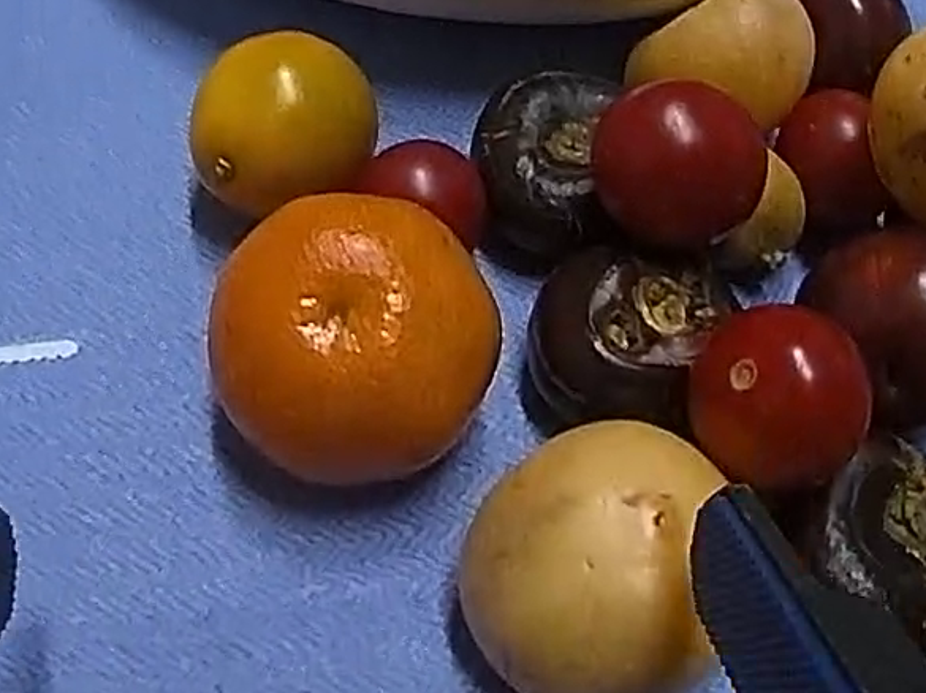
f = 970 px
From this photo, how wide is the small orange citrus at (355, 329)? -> approx. 46 mm
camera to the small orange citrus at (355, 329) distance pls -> approx. 144 mm
